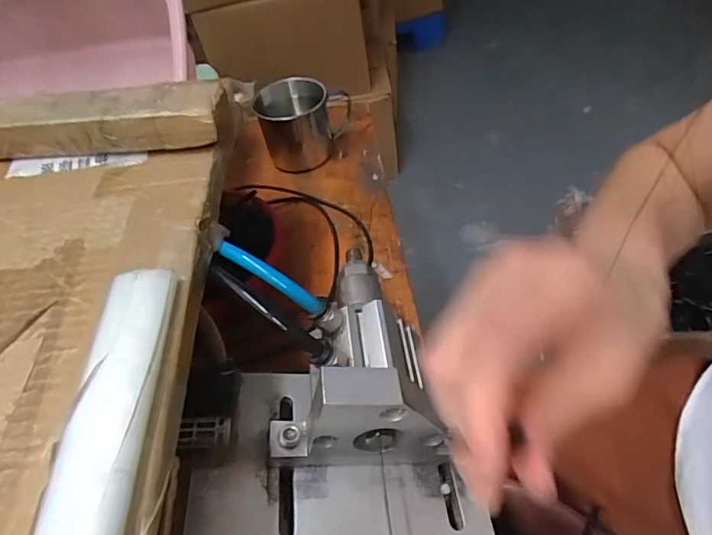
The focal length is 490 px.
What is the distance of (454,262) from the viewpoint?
4.780 ft

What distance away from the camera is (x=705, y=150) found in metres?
0.338

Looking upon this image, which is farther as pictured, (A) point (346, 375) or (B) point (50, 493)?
(A) point (346, 375)

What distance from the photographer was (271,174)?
1.690ft

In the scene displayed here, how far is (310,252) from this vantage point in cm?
43.7

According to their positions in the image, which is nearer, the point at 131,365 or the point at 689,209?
the point at 131,365

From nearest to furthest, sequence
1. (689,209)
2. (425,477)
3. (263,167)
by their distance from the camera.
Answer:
(425,477) → (689,209) → (263,167)

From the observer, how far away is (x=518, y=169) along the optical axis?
5.787 feet

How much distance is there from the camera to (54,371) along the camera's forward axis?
199 mm

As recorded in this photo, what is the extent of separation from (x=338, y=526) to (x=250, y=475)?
2.05 inches

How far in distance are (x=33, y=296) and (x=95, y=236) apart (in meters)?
0.041

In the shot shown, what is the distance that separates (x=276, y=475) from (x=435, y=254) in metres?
1.230

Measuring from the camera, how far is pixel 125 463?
0.162 metres

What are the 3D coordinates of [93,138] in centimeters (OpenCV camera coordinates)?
(-15.6, -7.6, 28.9)

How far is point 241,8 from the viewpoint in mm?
1201

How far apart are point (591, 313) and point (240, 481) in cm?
19.0

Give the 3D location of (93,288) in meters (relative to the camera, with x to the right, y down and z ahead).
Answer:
(-0.122, 0.010, 0.227)

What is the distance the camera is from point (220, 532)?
0.772ft

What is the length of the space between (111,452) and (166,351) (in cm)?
4.6

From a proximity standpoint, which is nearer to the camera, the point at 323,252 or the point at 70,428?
the point at 70,428

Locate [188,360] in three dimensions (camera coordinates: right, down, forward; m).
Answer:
(-0.072, 0.040, 0.208)

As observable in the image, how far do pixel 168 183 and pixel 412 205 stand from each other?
128.5 cm

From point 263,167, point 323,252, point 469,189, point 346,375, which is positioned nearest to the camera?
point 346,375
